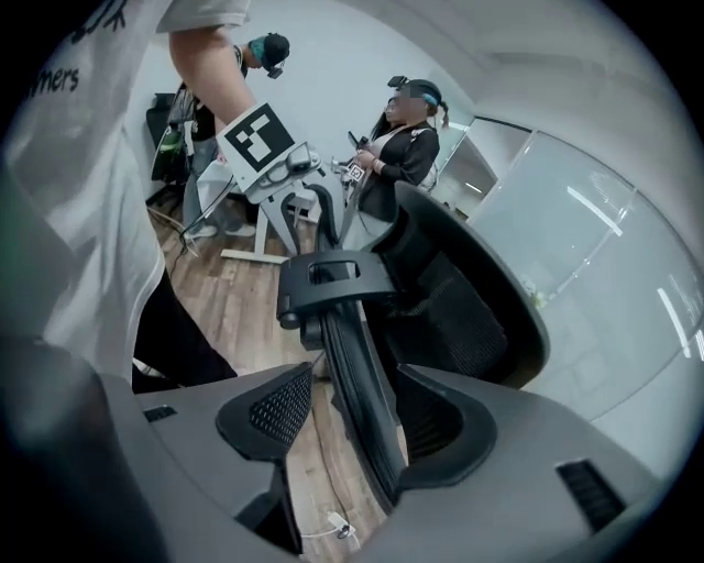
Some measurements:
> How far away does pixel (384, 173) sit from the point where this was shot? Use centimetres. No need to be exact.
81 centimetres
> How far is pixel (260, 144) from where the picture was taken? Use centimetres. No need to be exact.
13 centimetres
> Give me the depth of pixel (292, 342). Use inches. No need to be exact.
37 inches
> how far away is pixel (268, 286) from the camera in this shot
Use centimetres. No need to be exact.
112 centimetres
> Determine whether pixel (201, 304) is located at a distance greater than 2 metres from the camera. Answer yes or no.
no
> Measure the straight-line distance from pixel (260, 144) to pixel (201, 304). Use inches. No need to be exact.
43 inches
